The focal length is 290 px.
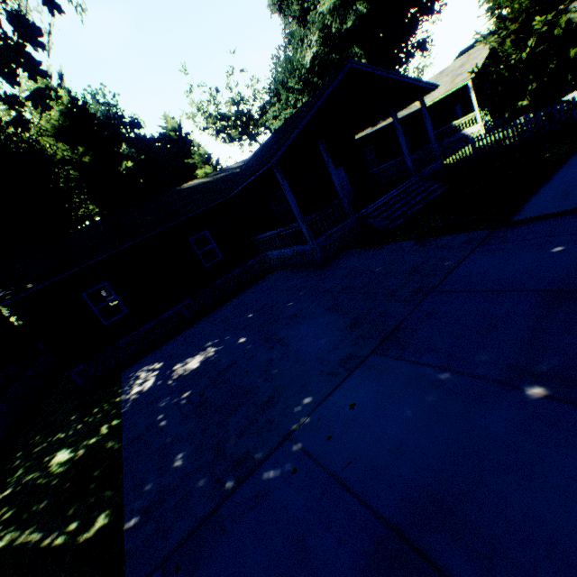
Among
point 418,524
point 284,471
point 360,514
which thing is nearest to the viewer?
point 418,524

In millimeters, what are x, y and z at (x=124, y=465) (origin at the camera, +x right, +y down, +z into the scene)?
(-3352, 3629, 5910)

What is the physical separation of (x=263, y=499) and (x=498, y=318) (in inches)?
171

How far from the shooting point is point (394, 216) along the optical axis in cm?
1231

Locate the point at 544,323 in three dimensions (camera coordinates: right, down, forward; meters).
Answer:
(3.59, 0.49, 4.05)

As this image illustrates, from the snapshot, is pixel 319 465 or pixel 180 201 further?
pixel 180 201

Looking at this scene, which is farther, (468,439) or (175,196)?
(175,196)

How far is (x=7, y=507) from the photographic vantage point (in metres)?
6.64

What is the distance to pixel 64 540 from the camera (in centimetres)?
480

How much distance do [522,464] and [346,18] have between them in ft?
134

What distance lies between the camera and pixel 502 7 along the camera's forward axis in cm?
1423

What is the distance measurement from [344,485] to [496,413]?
1.90 meters

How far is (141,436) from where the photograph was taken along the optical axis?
21.7ft

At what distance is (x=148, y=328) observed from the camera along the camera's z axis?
13250 mm

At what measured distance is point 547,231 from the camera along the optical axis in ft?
20.3

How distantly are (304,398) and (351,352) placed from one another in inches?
51.6

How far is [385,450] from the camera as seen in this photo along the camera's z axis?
349cm

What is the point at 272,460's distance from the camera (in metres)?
4.23

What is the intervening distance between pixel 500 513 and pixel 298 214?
33.2 feet

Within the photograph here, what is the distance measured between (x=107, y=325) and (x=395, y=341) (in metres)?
12.0

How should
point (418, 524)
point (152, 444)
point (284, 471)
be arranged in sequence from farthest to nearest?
point (152, 444) > point (284, 471) > point (418, 524)

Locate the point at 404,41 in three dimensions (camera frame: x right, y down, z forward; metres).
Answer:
(16.95, -36.22, 42.22)
